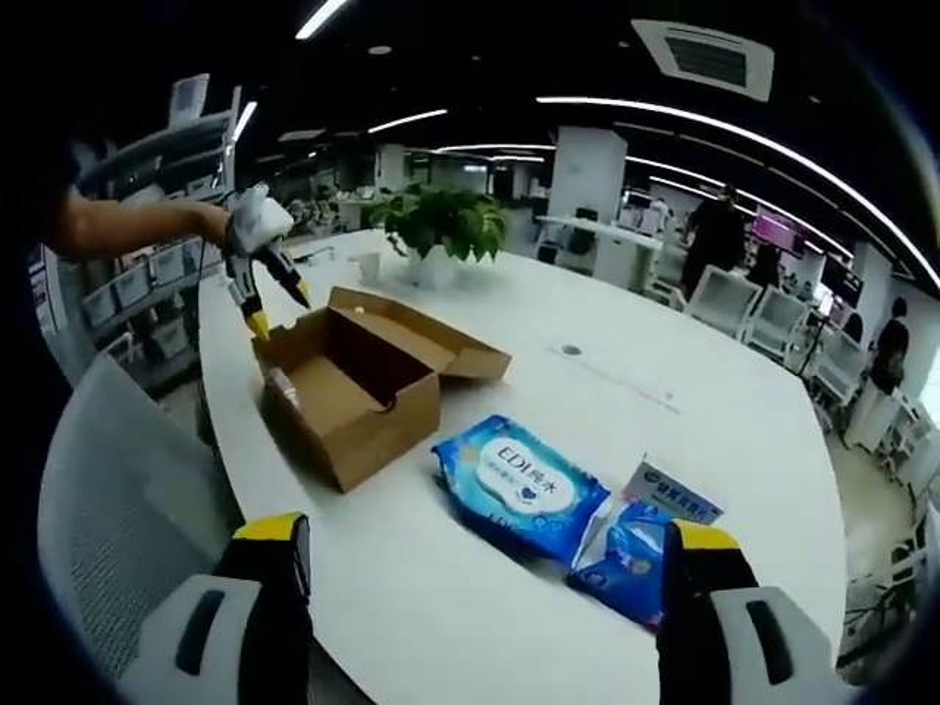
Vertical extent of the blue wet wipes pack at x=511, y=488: 3.8 cm
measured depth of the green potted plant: 69.2 cm
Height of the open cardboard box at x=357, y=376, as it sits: 9.5 cm
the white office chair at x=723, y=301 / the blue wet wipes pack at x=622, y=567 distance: 203.1 cm
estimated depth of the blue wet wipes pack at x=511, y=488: 28.9 cm
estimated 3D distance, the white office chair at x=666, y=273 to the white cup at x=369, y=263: 286.4 cm
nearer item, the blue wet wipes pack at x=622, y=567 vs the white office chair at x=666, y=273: the blue wet wipes pack
